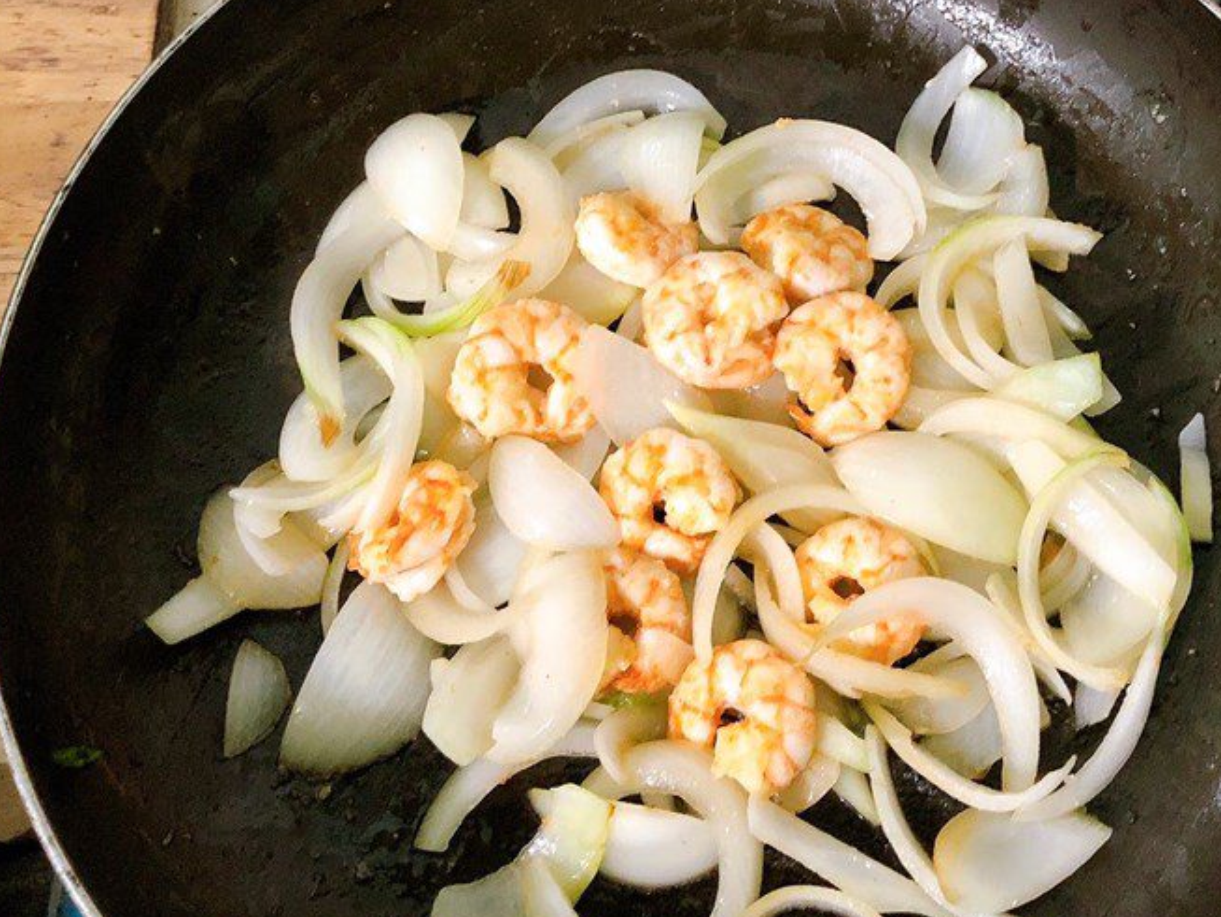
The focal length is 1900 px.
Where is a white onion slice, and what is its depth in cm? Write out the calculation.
Pixel: (824, 159)
Opposite edges: (704, 165), (921, 193)
Apparent size = sqrt((921 - 704)^2 + (193 - 165)^2) = 219 px
Real size ≈ 4.9 cm
Depth = focal length * real size / apparent size = 1900 * 4.9 / 219 = 42.5 cm
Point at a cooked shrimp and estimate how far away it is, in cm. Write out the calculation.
Pixel: (842, 366)
Opposite edges: (837, 294), (848, 439)
Apparent size = sqrt((848 - 837)^2 + (439 - 294)^2) = 145 px
Real size ≈ 3.1 cm
Depth = focal length * real size / apparent size = 1900 * 3.1 / 145 = 40.6 cm
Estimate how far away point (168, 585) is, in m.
0.401
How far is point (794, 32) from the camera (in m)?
0.451
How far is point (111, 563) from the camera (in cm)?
39.6
